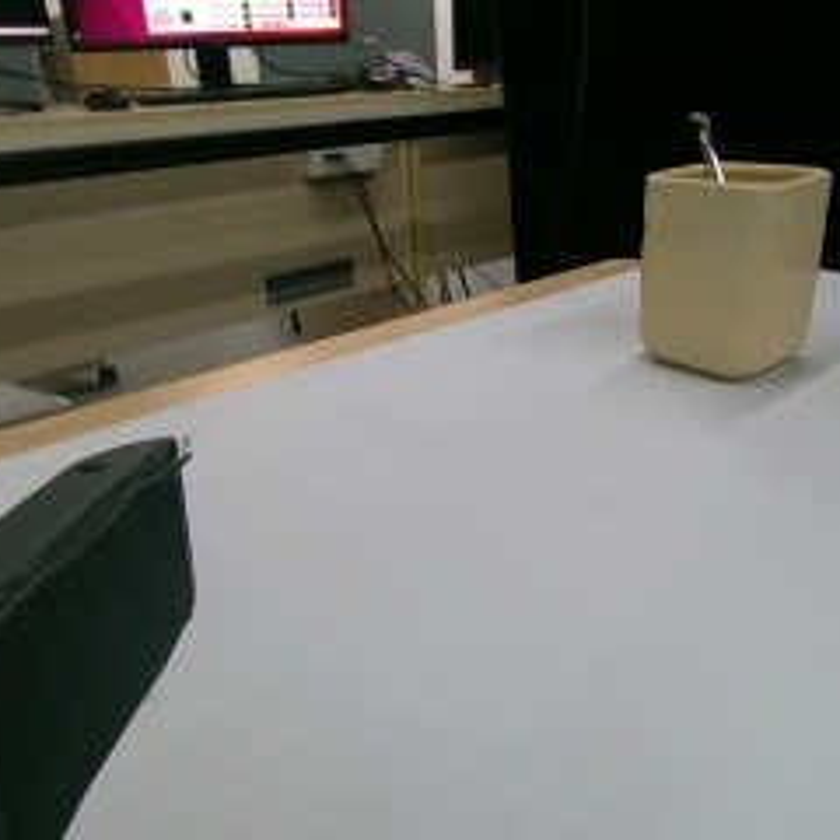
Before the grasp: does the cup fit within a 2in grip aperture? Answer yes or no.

No

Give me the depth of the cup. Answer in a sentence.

Along the camera's viewing axis, the cup is 15.7in out.

